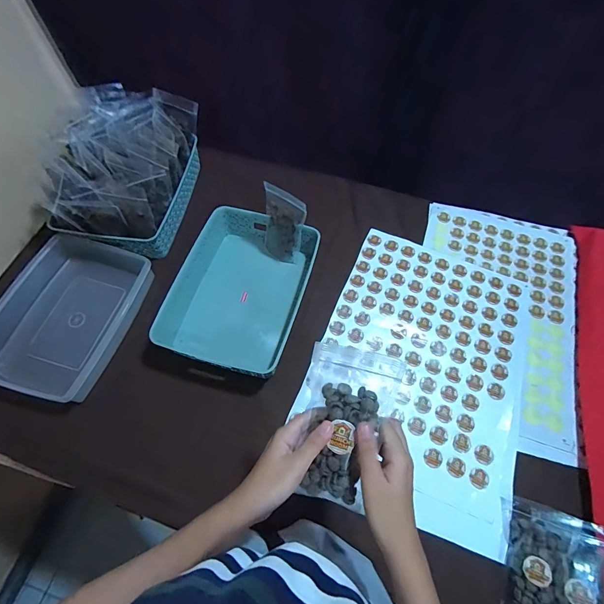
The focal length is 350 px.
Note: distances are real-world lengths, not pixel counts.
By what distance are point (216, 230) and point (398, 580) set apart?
0.651 m

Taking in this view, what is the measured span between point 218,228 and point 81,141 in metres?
0.301

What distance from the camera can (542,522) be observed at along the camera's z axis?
51.6 centimetres

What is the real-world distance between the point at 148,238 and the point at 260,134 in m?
0.375

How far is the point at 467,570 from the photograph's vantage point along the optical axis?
611mm

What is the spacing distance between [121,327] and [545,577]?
2.528ft

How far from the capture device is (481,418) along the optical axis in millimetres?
600

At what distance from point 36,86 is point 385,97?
0.728 m

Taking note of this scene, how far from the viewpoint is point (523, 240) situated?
0.783 metres

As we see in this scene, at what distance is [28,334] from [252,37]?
73.0 cm

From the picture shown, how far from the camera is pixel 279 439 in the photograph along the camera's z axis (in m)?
0.355

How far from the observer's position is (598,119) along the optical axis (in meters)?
0.632

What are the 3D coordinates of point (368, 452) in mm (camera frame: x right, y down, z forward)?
(64, 147, 331)

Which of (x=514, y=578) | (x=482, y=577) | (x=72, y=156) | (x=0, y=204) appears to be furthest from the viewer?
(x=0, y=204)

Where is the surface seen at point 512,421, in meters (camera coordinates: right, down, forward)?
(0.371, 0.210, 0.597)

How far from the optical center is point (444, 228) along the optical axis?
794mm

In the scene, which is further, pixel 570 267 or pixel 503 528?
pixel 570 267

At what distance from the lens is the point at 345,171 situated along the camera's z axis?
860 mm

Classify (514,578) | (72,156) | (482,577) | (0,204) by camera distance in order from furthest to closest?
(0,204), (72,156), (482,577), (514,578)

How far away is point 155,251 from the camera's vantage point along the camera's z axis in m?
0.719

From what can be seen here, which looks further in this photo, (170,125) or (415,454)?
(170,125)

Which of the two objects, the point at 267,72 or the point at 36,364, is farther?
the point at 267,72

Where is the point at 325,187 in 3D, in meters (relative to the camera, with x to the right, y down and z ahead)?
(0.060, -0.287, 0.870)
